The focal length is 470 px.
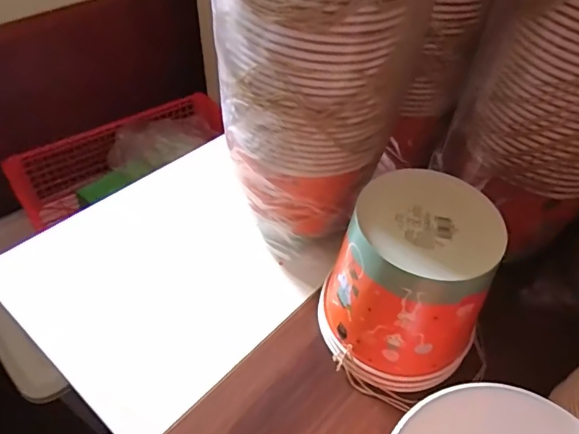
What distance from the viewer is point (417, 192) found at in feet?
1.430

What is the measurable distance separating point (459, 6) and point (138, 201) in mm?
464

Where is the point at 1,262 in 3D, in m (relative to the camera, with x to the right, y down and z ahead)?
(-0.321, 0.051, 0.551)

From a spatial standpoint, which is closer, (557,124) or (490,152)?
(557,124)

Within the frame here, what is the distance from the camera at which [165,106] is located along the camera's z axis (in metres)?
1.137

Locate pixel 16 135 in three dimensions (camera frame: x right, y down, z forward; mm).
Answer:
(-616, -184, 1117)

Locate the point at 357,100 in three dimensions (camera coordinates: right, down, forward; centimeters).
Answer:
(6.1, -10.3, 41.1)

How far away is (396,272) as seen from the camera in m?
0.372

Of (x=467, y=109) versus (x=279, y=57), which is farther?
(x=467, y=109)

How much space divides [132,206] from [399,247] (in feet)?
1.341

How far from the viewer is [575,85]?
391mm

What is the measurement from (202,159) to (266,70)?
320mm

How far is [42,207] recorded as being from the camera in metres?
1.112

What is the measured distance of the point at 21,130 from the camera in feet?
3.643

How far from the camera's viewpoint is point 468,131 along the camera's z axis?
505 millimetres

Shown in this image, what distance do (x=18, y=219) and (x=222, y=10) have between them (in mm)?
879

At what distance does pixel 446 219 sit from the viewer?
0.415 meters

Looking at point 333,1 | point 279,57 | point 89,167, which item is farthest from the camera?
point 89,167

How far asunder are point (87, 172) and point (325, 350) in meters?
0.867

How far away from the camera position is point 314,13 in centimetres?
35.4

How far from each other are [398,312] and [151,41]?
3.565 ft

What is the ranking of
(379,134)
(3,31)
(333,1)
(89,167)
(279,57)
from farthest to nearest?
1. (89,167)
2. (3,31)
3. (379,134)
4. (279,57)
5. (333,1)

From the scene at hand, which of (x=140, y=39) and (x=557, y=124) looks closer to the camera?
(x=557, y=124)
